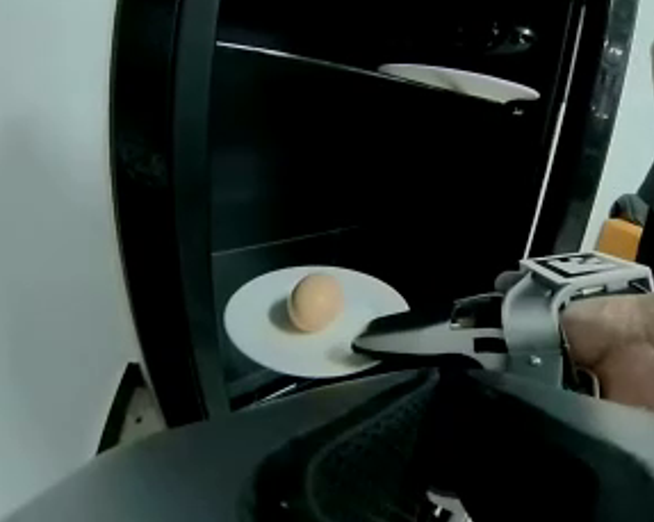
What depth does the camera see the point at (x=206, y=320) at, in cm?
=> Roughly 16.4 cm.
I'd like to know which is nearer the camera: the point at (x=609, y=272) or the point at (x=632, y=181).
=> The point at (x=609, y=272) is the nearer one.
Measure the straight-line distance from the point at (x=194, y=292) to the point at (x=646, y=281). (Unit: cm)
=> Around 24.2 cm, point to point.
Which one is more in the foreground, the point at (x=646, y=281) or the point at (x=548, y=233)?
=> The nearer one is the point at (x=646, y=281).
